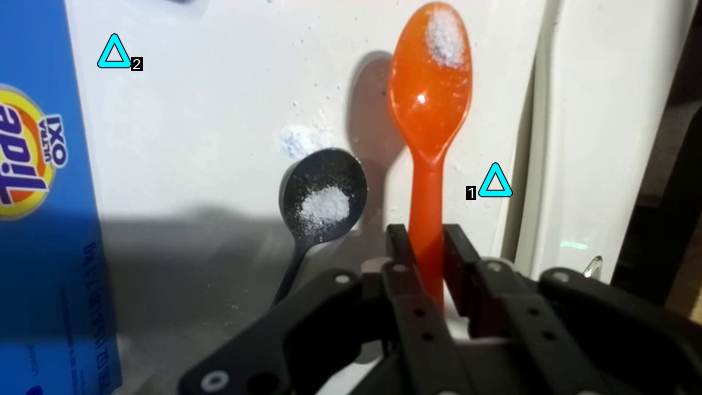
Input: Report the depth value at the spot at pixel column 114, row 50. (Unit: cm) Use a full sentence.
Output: Along the camera's viewing axis, the spot at pixel column 114, row 50 is 17.6 centimeters out.
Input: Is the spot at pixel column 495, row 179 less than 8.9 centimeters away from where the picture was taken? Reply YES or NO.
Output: NO
